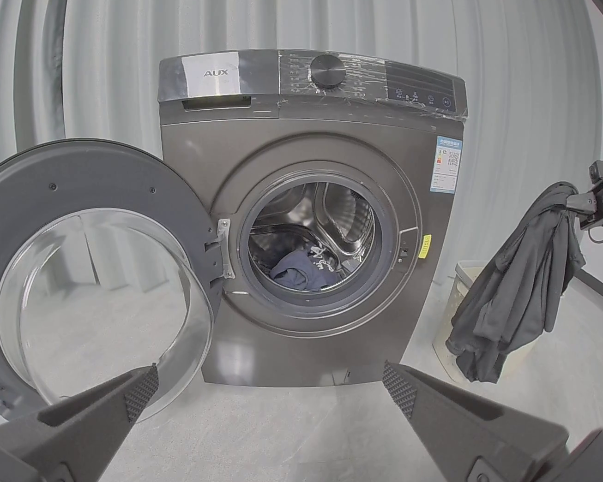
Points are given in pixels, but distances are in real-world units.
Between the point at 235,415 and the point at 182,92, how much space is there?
0.787 metres

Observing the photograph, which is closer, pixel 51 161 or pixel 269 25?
pixel 51 161

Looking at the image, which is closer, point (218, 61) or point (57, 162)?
point (57, 162)

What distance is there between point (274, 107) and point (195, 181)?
0.645 feet

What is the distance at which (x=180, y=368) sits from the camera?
12.87 inches

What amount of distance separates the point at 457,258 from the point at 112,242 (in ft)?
6.081

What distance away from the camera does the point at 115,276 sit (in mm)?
983

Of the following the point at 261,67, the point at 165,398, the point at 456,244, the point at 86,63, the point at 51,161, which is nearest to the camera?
the point at 51,161

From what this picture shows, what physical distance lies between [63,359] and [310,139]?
1.098m

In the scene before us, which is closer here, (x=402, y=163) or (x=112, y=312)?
(x=402, y=163)

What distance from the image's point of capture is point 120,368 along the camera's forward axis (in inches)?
24.07

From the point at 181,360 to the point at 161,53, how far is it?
3.483 feet

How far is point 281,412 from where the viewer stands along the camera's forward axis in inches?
23.38

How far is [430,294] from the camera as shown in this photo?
47.65 inches

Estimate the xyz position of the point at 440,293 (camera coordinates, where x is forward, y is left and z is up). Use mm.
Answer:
(1230, -772, -279)

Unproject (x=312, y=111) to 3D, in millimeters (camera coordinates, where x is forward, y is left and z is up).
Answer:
(389, -23, 223)

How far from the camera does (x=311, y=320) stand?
1.866 feet

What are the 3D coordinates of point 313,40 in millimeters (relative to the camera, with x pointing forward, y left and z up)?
(755, -69, 756)

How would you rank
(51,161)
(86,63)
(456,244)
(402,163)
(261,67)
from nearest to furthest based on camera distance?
(51,161), (261,67), (402,163), (86,63), (456,244)

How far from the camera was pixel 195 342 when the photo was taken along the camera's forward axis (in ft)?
1.114

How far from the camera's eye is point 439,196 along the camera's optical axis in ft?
1.570

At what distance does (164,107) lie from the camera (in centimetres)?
35.2

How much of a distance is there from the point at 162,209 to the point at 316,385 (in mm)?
662
